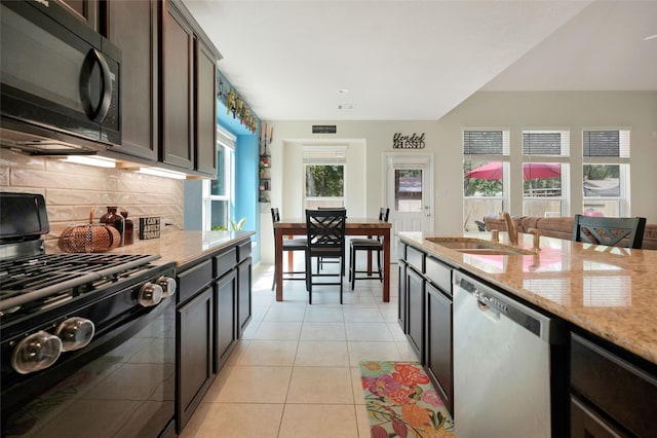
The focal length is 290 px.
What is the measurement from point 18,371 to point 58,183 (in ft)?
3.63

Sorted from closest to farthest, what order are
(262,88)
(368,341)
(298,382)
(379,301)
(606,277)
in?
1. (606,277)
2. (298,382)
3. (368,341)
4. (379,301)
5. (262,88)

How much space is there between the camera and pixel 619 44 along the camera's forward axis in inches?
158

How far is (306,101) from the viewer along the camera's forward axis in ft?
14.8

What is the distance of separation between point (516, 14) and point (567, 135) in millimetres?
4321

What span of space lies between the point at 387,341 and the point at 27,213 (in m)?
2.30

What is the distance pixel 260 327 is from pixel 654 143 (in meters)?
7.82

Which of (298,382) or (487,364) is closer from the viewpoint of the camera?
(487,364)

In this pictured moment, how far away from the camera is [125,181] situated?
1821 millimetres

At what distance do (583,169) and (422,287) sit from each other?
5989mm

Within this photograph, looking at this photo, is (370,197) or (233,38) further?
(370,197)

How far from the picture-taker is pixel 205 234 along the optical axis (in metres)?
2.22

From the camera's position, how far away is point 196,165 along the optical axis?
6.93 feet

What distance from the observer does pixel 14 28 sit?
0.78 m

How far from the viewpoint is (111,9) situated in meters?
1.25

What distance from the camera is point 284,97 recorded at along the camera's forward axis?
432cm

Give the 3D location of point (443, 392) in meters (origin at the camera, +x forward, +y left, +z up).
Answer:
(1.44, -0.58, -0.86)

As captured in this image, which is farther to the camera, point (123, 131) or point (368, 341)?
point (368, 341)

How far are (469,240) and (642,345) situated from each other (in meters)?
1.62

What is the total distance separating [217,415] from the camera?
1509 mm

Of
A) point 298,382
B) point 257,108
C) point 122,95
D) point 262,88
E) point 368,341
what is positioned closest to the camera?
point 122,95

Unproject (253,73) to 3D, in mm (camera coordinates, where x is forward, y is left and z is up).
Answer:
(3518, 922, 1775)

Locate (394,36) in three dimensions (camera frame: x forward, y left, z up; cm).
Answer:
(272, -63, 172)
